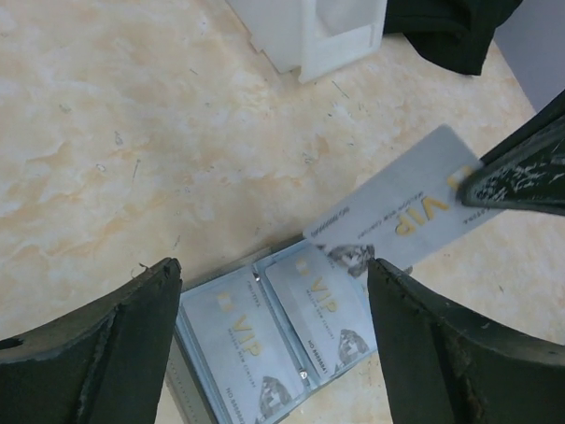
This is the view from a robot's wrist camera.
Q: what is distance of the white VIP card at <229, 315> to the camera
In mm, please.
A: 255 millimetres
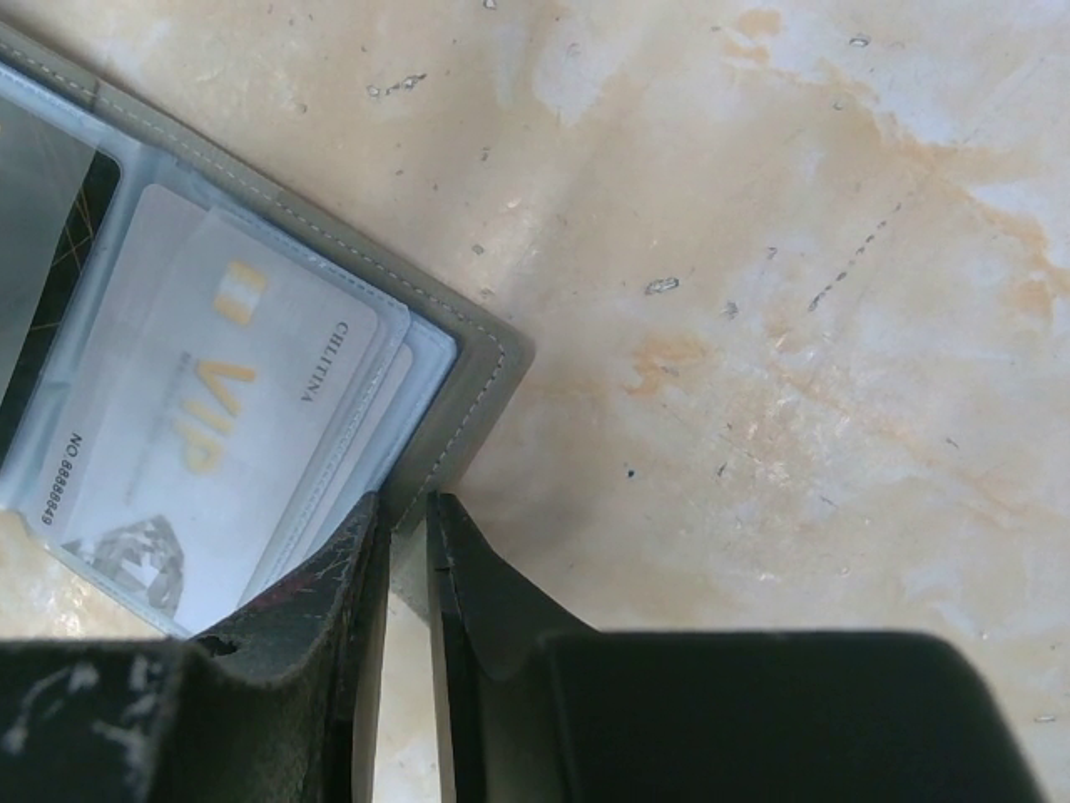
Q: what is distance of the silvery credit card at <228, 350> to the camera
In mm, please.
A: 140 millimetres
